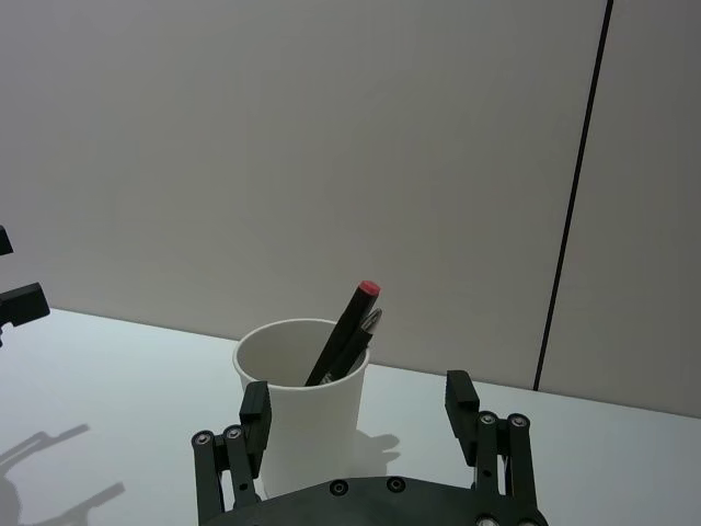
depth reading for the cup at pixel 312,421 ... 26.2 cm
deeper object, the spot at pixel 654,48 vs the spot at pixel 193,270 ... The spot at pixel 193,270
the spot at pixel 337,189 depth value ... 41.2 cm
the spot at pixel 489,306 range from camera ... 41.0 cm
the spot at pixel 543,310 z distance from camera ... 39.8 cm
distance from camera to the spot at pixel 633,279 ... 36.8 cm
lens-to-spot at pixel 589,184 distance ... 35.4 cm
